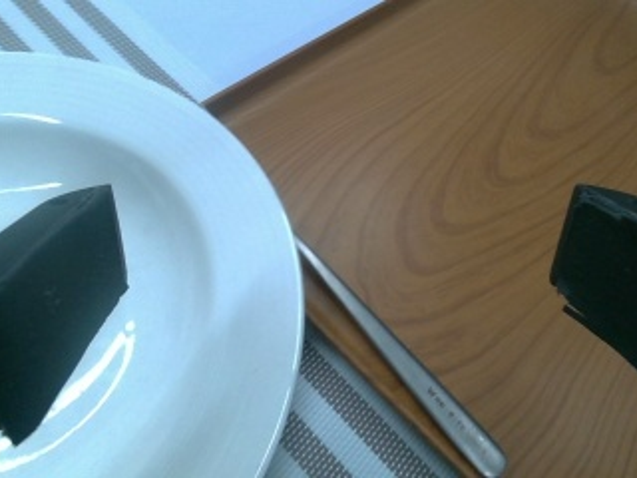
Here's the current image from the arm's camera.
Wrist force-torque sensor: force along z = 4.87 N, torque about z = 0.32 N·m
Q1. Which one's nearer, the surface at (130, 347) or the tray at (486, 150)?
A1. the surface at (130, 347)

Q2. what depth is the plate at (138, 180) at
Round it.
A2. approximately 17 centimeters

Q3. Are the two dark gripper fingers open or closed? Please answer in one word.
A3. Open

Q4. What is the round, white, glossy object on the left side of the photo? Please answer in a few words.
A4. A white plate

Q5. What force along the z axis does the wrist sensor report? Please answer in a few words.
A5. 4.87 N

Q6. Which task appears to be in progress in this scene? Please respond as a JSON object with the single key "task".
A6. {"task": "handling tableware, possibly setting or clearing a table"}

Q7. Let me know the depth of the spot at (397, 363). Round it.
A7. approximately 17 centimeters

